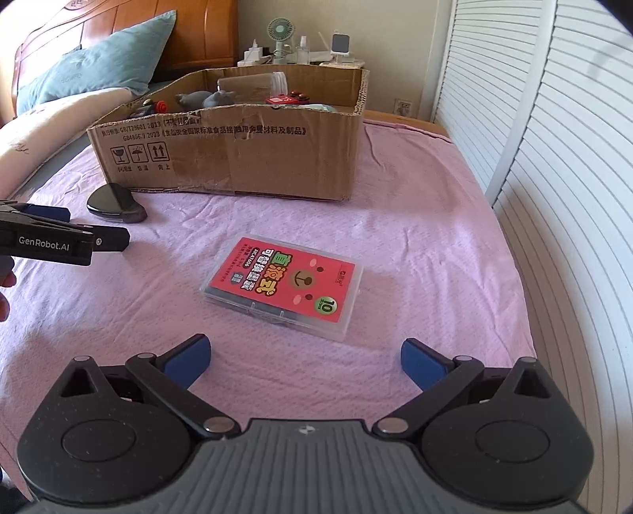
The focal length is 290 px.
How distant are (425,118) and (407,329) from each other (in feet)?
4.257

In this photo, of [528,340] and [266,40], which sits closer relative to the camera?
[528,340]

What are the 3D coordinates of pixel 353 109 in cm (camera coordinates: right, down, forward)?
(6.6, -22.8, 36.7)

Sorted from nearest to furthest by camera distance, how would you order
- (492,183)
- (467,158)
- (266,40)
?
(492,183) → (467,158) → (266,40)

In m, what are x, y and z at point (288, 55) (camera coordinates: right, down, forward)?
(-0.067, -0.830, 0.909)

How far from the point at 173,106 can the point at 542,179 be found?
22.50 inches

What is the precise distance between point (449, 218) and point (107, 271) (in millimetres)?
276

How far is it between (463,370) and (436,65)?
1.327 m

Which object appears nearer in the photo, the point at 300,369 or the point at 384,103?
the point at 300,369

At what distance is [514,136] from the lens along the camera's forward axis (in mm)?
422

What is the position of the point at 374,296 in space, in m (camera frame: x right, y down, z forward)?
(0.041, 0.015, 0.174)

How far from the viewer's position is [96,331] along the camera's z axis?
0.493ft

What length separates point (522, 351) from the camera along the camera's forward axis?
14.0 centimetres

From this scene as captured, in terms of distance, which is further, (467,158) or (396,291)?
(467,158)

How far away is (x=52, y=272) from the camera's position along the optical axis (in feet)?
0.594

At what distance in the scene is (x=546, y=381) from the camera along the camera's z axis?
61mm

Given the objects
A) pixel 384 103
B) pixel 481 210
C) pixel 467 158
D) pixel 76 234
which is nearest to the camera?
pixel 76 234

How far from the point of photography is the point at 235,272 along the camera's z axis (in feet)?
0.564

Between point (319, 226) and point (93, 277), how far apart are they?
17.7cm

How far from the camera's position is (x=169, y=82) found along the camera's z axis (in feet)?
2.982

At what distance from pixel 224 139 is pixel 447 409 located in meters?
0.214

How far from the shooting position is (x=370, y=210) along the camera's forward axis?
9.00 inches

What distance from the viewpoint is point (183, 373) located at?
0.101 m
